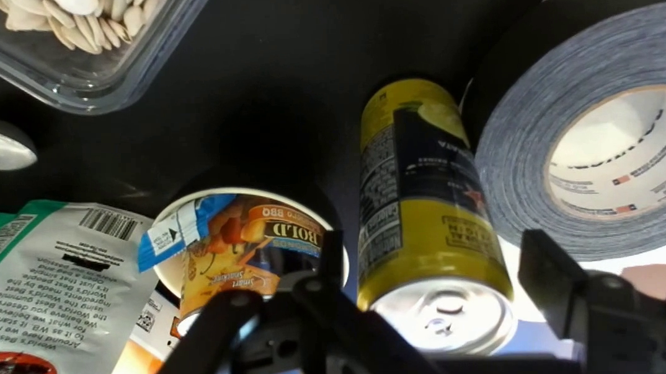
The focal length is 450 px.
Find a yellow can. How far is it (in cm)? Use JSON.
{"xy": [435, 221], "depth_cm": 15.9}
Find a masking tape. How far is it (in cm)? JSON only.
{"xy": [523, 161], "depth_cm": 23.5}
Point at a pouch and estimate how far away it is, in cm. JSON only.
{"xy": [32, 321], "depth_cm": 24.6}
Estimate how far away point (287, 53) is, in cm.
24.6
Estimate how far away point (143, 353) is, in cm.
35.9
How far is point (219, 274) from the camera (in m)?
0.228
